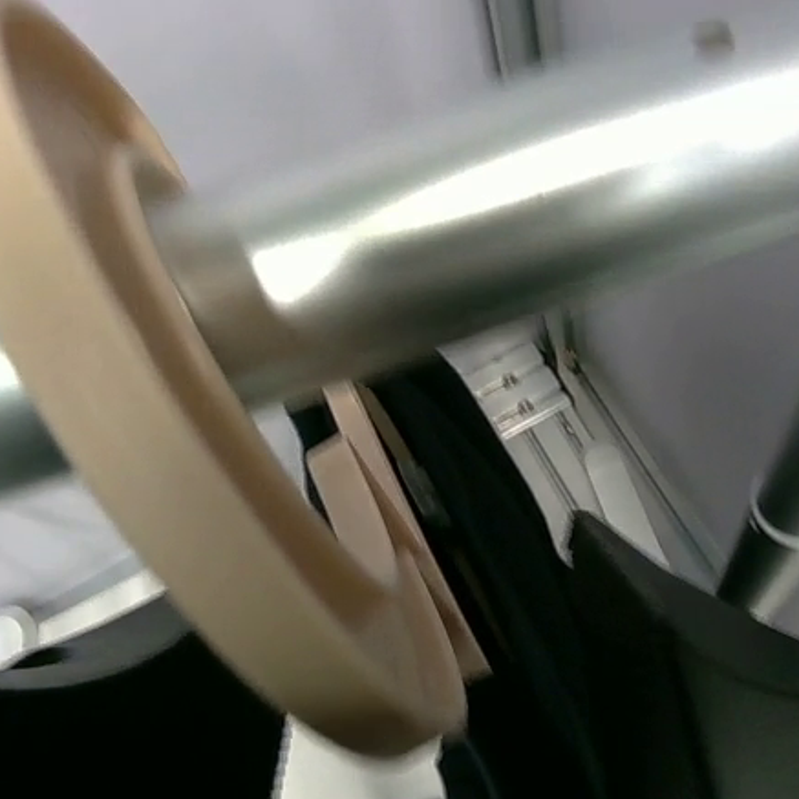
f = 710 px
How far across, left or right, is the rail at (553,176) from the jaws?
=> right by 0.011 meters
